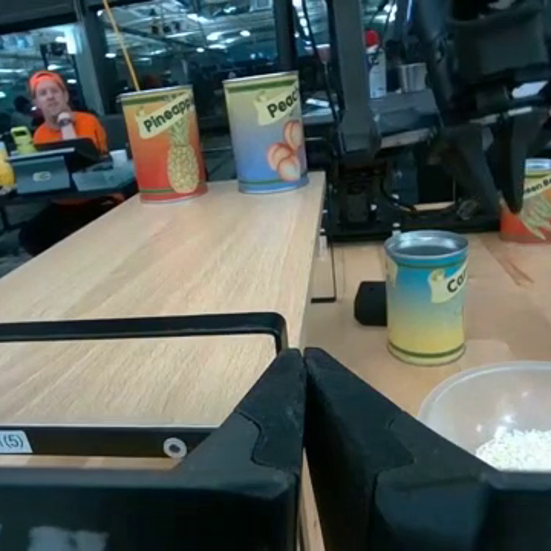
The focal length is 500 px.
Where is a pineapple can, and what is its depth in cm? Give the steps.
Position in the image: (158, 109)
Edge pixels: (132, 150), (197, 139)
Size in pixels = √((197 − 132)² + (150 − 139)²) = 66 px
Real size ≈ 6.1 cm
Depth = focal length × real size ÷ size in pixels = 500 × 6.1 ÷ 66 = 46.2 cm
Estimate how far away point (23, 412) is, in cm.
16.5
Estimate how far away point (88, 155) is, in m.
2.11
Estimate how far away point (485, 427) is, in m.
0.32
